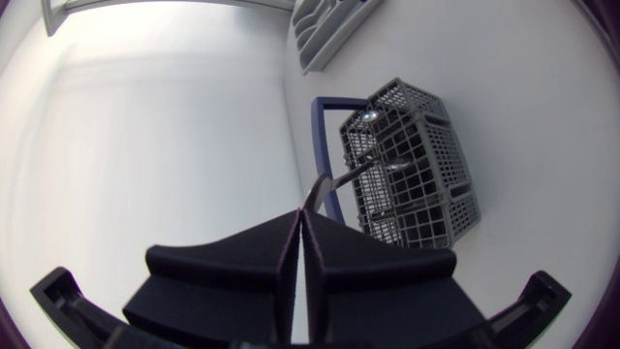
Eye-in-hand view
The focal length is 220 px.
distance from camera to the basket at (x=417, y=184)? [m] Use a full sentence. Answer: The basket at (x=417, y=184) sits 0.231 m from the camera.
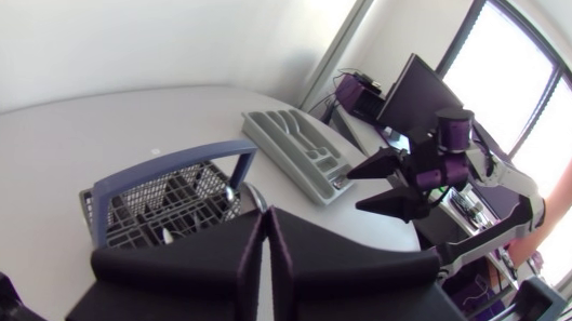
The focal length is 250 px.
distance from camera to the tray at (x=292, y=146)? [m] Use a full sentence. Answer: The tray at (x=292, y=146) sits 0.725 m from the camera.
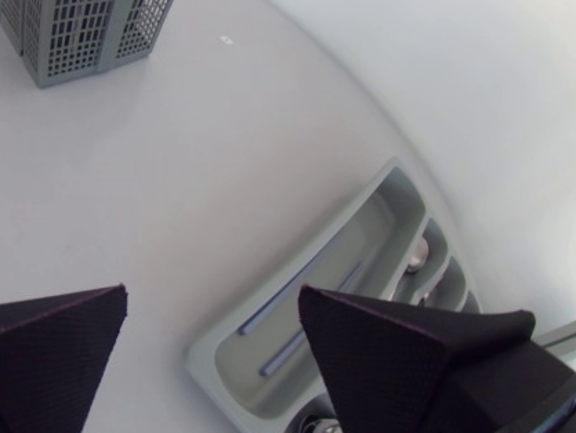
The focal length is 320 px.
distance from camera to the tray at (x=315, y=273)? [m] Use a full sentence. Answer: The tray at (x=315, y=273) sits 0.308 m from the camera.
